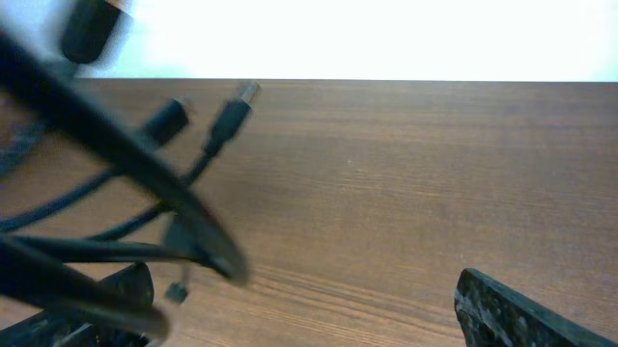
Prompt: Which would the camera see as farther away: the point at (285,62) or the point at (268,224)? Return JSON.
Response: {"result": "point at (285,62)"}

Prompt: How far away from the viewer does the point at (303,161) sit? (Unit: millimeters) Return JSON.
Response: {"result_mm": 521}

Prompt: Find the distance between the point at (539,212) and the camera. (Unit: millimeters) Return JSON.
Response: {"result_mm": 405}

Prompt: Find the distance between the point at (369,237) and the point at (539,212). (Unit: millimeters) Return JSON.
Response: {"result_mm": 222}

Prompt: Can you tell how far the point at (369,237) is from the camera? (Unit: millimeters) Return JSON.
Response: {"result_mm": 428}

